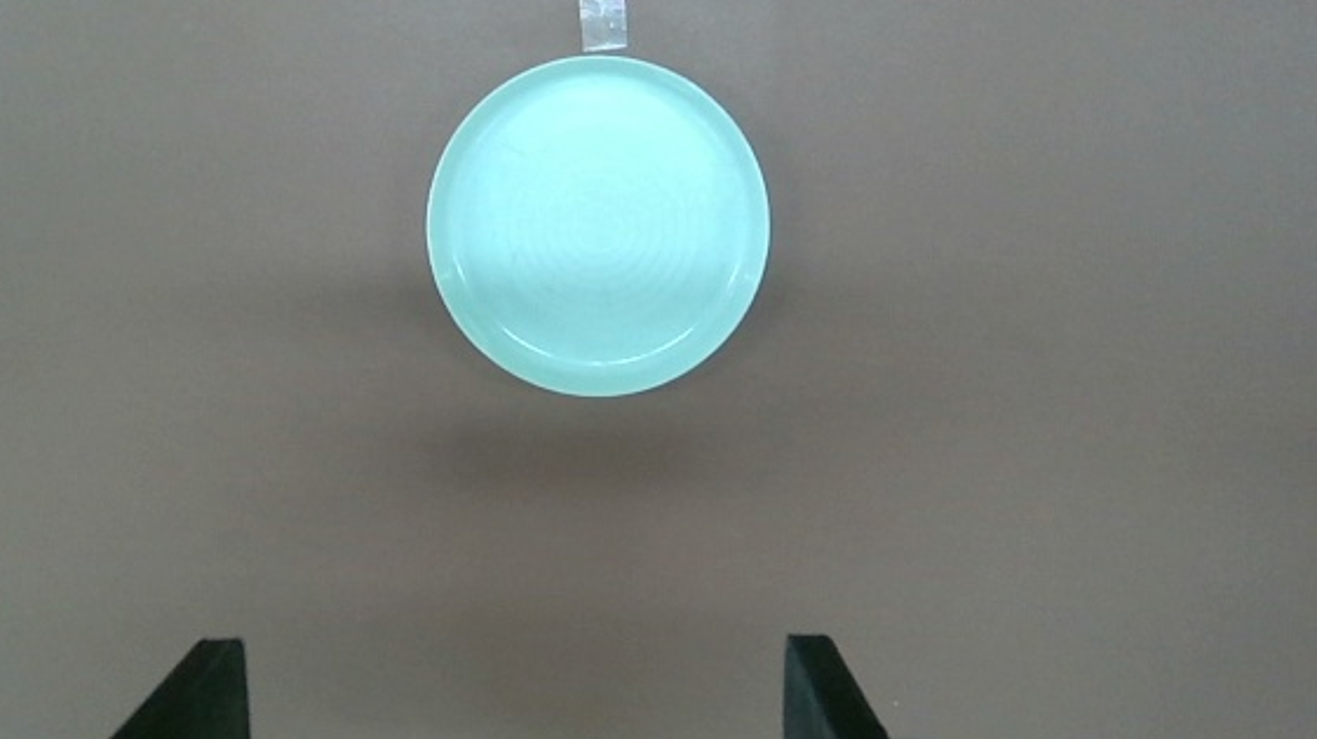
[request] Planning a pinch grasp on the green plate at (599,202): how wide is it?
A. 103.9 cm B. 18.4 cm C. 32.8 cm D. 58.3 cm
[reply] B
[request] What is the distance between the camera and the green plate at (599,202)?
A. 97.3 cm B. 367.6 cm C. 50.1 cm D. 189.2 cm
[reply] C
